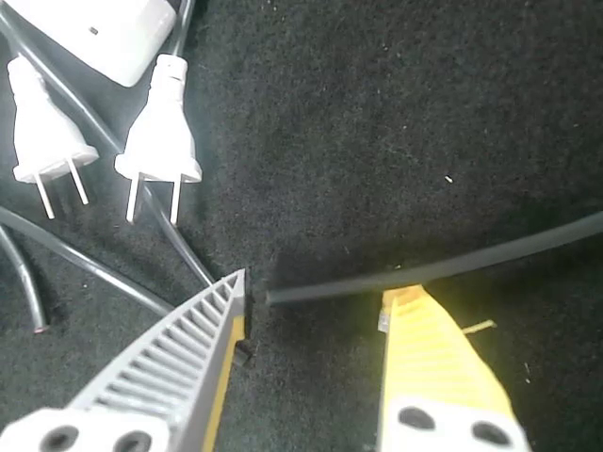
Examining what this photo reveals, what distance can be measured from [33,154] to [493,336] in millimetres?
146

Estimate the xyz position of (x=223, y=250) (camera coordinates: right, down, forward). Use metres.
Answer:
(-0.021, 0.010, 0.136)

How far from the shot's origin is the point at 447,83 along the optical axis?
0.12 meters

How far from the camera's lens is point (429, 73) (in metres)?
0.13

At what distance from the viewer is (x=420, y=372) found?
3.45 inches

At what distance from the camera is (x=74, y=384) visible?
14.7cm

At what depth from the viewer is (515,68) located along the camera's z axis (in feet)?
0.40

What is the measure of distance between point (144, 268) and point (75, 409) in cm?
7.1

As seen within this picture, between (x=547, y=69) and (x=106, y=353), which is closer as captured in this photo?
(x=547, y=69)

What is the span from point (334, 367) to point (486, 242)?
0.06m

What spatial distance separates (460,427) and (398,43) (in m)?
0.10

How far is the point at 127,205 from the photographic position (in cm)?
14.2

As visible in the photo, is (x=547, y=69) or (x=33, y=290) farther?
(x=33, y=290)

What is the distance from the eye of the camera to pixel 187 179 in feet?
0.43

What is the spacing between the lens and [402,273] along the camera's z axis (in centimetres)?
12.2

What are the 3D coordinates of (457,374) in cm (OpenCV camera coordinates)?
(3.3, 3.1, 8.6)
